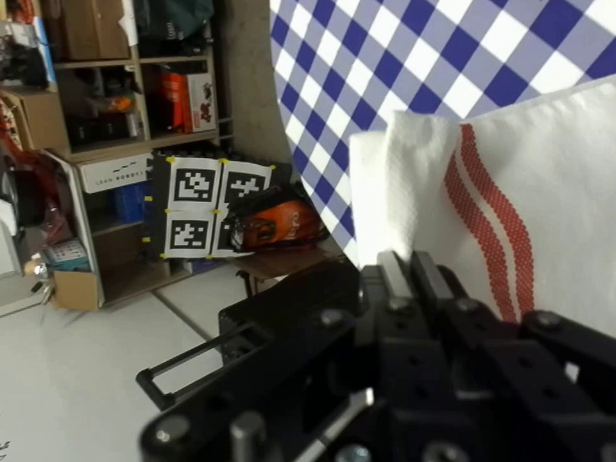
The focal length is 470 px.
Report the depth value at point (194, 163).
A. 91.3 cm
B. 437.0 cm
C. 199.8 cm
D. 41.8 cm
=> C
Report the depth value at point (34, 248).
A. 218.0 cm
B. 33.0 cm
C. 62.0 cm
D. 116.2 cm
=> A
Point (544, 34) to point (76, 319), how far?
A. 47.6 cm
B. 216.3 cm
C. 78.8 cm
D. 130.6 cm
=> B
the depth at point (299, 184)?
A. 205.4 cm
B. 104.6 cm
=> A
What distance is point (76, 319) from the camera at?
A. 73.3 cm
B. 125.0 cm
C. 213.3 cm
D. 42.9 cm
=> C
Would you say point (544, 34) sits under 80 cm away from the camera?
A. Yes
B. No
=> A
